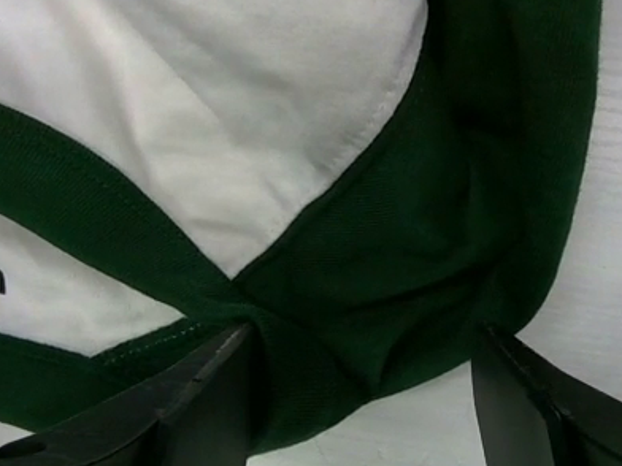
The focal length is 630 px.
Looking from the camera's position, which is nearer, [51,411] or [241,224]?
[241,224]

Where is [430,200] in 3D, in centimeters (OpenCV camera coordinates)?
(2.9, -0.8, 15.0)

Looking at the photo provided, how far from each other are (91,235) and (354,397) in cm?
8.2

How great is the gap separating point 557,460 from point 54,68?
149 millimetres

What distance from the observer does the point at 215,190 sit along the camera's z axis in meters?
0.163

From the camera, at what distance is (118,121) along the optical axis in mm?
164

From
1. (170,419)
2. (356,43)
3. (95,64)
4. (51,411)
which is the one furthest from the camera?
(51,411)

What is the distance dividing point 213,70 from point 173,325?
2.73 inches

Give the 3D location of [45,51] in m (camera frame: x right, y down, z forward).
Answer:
(-0.067, -0.046, 0.166)

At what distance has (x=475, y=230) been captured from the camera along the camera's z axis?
0.497ft

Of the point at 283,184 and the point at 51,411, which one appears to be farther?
the point at 51,411

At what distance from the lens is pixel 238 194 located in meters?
0.162

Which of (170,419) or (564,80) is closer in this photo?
(170,419)

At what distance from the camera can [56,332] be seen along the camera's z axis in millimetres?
181

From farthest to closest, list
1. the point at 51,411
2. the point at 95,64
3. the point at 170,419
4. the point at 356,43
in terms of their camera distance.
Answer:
1. the point at 51,411
2. the point at 95,64
3. the point at 356,43
4. the point at 170,419

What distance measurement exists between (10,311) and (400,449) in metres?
0.118

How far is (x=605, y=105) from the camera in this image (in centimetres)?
15.9

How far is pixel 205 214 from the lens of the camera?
0.165 meters

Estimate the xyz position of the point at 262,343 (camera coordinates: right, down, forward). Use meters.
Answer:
(-0.012, 0.028, 0.162)

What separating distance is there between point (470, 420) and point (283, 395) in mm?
56

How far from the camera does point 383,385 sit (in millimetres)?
166

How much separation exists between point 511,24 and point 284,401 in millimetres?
108

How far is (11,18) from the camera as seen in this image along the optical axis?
0.545 ft
